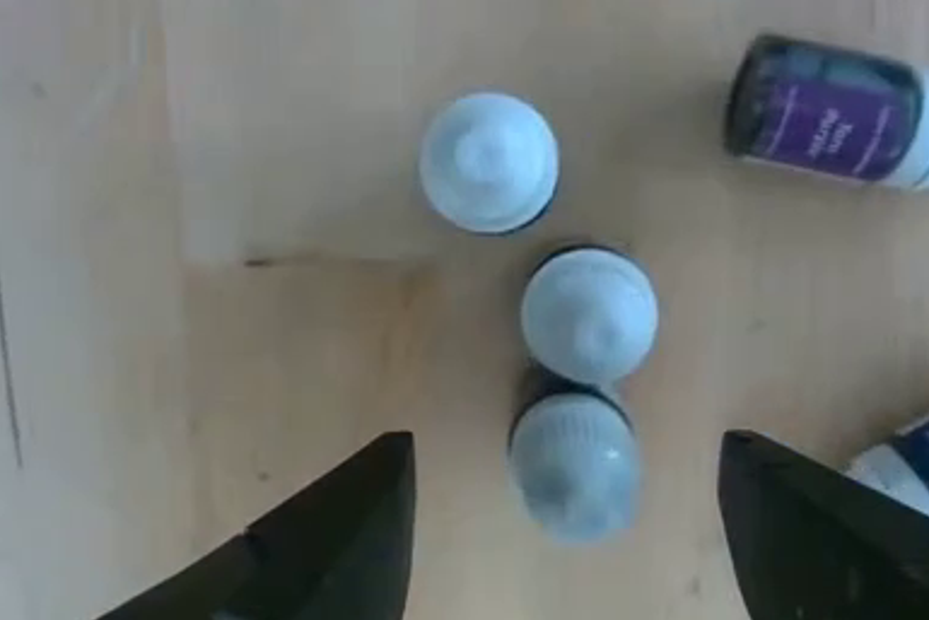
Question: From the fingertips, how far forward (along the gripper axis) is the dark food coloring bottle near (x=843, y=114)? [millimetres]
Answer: 19 millimetres

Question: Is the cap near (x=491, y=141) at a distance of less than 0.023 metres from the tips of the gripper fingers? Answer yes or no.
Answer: No

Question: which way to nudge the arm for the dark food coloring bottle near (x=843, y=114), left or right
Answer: Right

